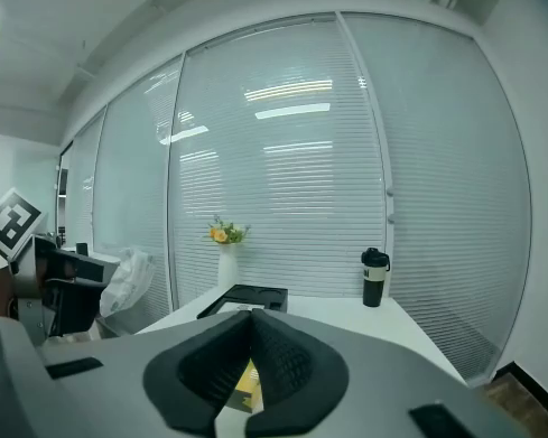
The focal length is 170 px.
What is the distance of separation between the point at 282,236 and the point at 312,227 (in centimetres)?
12.9

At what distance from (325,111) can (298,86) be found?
0.20m

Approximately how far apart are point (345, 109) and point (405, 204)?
1.574 ft

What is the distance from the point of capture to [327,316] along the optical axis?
516mm

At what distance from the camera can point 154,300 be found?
89.1 centimetres

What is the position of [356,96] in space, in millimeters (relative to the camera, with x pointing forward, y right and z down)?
(657, 391, -560)

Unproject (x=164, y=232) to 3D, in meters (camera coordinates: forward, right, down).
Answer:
(0.838, -0.619, 0.074)

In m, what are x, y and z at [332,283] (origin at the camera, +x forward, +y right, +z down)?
(0.674, 0.249, 0.271)

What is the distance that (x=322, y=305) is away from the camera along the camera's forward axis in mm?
601

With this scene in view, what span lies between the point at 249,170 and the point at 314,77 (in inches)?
22.66

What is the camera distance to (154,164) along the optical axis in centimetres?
89.2

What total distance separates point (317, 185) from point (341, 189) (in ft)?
0.32

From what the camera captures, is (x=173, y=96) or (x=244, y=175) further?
(x=173, y=96)

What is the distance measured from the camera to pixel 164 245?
0.83 metres

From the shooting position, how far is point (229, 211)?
2.562 ft

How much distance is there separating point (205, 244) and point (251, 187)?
1.216ft

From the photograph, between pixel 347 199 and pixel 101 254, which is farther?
pixel 101 254

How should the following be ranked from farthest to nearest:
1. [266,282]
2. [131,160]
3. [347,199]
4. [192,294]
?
1. [131,160]
2. [192,294]
3. [266,282]
4. [347,199]

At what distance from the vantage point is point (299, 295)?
700mm

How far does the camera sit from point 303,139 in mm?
711

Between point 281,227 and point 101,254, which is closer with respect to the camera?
point 281,227

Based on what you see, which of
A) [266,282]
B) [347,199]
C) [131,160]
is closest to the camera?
[347,199]

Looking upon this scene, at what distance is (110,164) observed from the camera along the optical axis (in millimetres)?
1025
